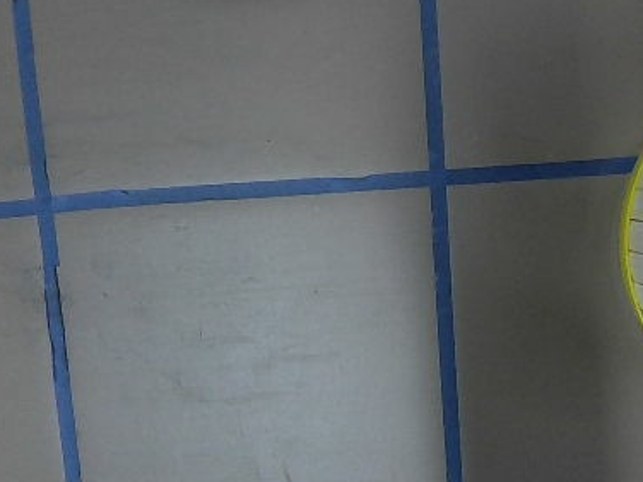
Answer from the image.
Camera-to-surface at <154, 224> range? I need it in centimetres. From where the picture was taken, the surface at <154, 224> is about 49.5 centimetres away.
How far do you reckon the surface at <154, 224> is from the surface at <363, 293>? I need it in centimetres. The actual distance between the surface at <154, 224> and the surface at <363, 293> is close to 13.4 centimetres.
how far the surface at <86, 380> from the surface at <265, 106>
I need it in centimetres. The real-world distance between the surface at <86, 380> and the surface at <265, 106> is approximately 20.4 centimetres.
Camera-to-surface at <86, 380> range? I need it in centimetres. Judging by eye, the surface at <86, 380> is 51.0 centimetres from the camera.
